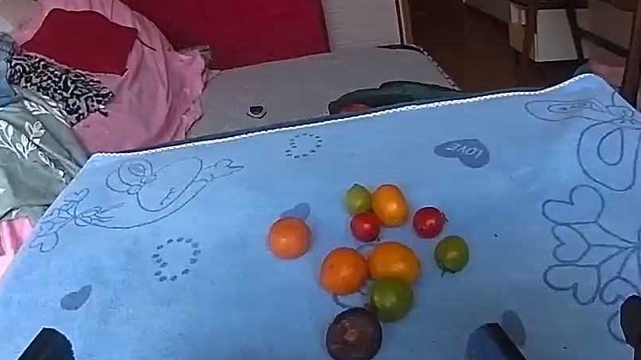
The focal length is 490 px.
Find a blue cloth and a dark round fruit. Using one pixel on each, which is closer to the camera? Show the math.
Blue cloth: at (575, 206), depth: about 41.0 cm
Dark round fruit: at (355, 335), depth: about 32.7 cm
Depths: 32.7 < 41.0
Closer to the camera: dark round fruit
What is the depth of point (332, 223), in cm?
47.9
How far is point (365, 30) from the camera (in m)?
3.37
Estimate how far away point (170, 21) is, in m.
3.19
